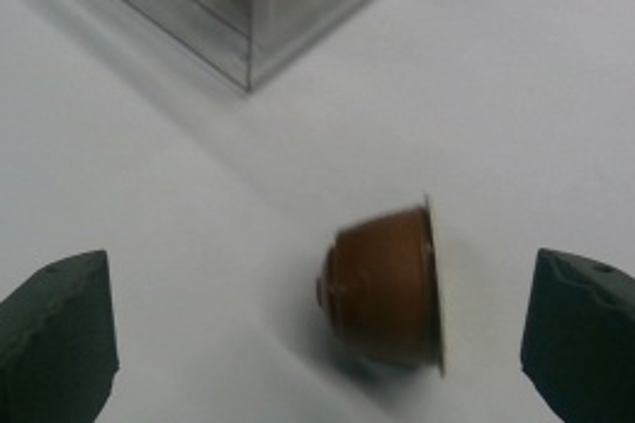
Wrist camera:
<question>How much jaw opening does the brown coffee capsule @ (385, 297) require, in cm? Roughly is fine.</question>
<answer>That'd be about 3 centimetres.</answer>
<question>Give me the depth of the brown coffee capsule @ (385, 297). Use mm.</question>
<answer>The depth is 143 millimetres.</answer>
